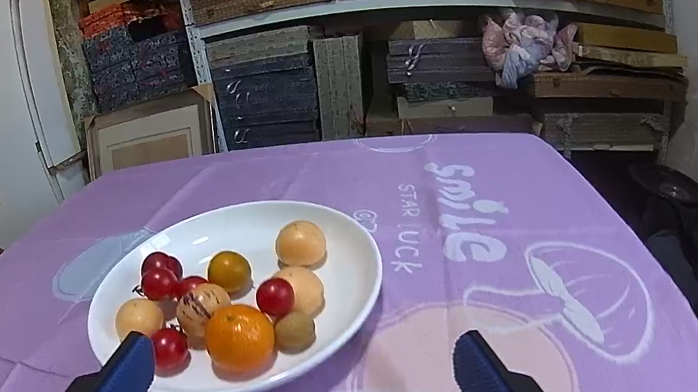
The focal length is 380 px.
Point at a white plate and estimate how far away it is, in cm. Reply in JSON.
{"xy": [248, 230], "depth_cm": 41.4}
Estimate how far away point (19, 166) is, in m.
1.209
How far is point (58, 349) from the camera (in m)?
0.308
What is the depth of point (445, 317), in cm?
27.9
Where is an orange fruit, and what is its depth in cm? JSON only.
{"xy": [238, 331], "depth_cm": 23.9}
